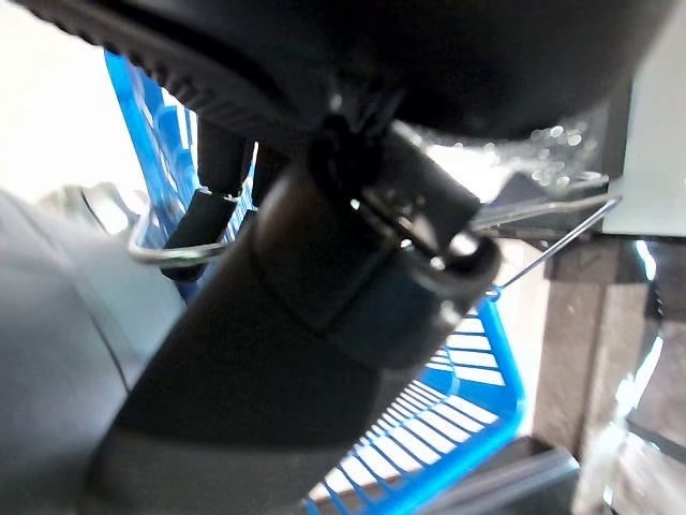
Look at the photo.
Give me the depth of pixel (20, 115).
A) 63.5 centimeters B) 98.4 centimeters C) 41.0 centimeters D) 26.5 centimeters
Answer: C) 41.0 centimeters
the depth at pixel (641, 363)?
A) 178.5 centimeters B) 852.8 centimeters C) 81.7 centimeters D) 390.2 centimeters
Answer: C) 81.7 centimeters
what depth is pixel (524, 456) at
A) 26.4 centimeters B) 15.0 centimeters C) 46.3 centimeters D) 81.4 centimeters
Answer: D) 81.4 centimeters
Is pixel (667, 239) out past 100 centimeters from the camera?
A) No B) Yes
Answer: A) No
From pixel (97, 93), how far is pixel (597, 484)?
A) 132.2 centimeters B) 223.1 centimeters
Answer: A) 132.2 centimeters
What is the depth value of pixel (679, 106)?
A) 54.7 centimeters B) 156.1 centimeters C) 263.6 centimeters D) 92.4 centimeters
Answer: A) 54.7 centimeters
